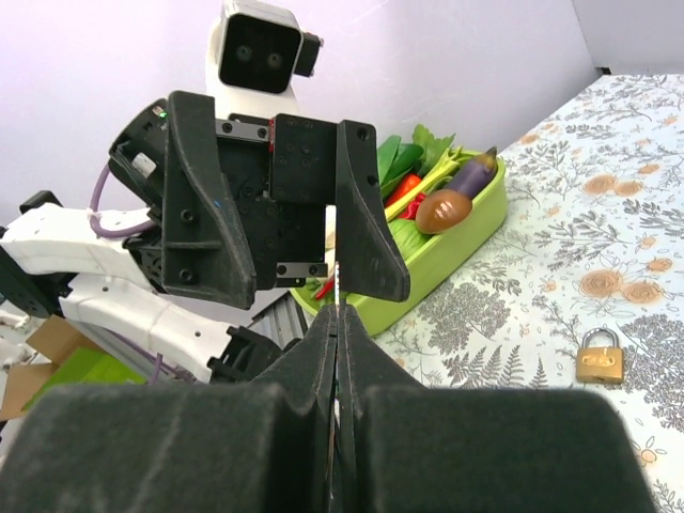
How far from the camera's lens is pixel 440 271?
1.907 ft

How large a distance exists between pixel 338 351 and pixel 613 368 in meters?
0.36

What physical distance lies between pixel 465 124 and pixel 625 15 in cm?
29.4

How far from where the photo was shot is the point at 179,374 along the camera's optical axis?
0.80 metres

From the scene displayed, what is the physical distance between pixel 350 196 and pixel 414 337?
36.3 centimetres

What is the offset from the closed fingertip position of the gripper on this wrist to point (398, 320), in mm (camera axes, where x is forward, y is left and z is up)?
(445, -80, -64)

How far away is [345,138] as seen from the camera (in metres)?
0.24

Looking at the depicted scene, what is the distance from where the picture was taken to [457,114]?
786 mm

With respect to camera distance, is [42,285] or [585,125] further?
[585,125]

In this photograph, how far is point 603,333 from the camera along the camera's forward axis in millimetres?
402

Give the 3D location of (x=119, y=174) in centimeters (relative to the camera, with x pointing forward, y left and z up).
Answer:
(31.3, 16.7, 6.5)

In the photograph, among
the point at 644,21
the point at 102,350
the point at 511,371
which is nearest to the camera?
the point at 511,371

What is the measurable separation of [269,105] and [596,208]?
18.22 inches

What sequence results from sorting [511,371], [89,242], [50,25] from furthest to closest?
[50,25] > [511,371] > [89,242]

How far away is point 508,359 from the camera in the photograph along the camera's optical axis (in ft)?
1.46

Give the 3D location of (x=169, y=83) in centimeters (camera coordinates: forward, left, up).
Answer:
(63.5, 26.4, 27.0)

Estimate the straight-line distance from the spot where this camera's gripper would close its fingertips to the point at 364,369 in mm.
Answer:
62

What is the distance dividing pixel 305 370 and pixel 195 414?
56 millimetres

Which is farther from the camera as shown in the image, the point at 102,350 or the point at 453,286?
the point at 102,350

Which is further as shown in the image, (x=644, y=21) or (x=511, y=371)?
(x=644, y=21)

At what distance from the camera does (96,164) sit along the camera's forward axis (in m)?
0.67

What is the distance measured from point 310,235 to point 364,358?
0.17 meters

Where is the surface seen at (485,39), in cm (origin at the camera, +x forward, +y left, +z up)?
(74.3, -25.6, 39.7)

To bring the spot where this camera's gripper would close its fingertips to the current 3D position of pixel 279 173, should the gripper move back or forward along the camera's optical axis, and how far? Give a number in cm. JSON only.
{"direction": "forward", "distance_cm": 8.7}

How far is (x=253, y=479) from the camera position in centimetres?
3.1

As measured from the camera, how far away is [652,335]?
375 mm

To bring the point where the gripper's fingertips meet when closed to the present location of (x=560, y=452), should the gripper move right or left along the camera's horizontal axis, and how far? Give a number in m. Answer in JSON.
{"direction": "right", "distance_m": 0.017}
